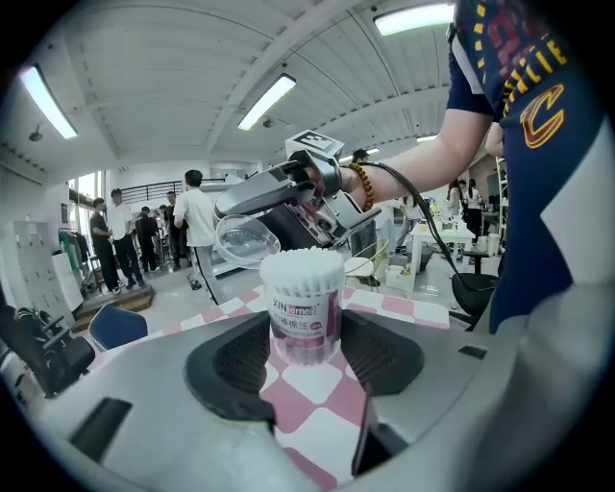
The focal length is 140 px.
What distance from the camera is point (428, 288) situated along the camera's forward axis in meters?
1.58

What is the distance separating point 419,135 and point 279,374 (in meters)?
5.34

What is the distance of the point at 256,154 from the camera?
139.26 inches

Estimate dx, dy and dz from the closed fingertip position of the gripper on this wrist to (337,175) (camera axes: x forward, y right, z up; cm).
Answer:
(4.0, 2.7, 12.9)

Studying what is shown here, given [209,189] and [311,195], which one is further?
[209,189]

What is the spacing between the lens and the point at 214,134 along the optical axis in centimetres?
207.0

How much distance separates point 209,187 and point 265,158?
201.0 cm

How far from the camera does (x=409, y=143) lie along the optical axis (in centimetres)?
319.3

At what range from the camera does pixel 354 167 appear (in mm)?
197

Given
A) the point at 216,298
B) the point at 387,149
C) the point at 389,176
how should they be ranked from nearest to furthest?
the point at 389,176 → the point at 216,298 → the point at 387,149

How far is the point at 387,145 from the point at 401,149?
43.4 cm

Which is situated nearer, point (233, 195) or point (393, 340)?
point (393, 340)

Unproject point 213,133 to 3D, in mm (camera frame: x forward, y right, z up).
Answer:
(2071, -1741, 2097)

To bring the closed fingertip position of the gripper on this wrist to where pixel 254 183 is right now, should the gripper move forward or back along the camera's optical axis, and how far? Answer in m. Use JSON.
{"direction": "forward", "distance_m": 0.022}

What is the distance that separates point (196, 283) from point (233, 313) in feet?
8.54

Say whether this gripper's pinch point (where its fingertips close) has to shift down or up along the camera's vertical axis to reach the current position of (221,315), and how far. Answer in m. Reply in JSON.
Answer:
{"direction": "down", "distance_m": 0.169}

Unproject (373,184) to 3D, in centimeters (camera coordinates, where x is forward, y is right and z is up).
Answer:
(19.3, 9.9, 8.6)

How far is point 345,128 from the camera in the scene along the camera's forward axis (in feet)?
9.24

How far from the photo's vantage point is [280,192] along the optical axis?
0.14 m

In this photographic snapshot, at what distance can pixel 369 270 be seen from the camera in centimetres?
128.3

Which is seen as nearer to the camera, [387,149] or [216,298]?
[216,298]

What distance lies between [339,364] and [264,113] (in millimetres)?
3236

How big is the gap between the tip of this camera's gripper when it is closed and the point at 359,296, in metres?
0.36

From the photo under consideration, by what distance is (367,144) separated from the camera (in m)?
3.74

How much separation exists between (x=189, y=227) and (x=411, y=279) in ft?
8.37

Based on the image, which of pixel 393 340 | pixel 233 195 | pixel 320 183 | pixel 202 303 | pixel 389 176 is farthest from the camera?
pixel 202 303

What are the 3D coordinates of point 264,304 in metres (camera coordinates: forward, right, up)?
(0.440, -0.133, -0.196)
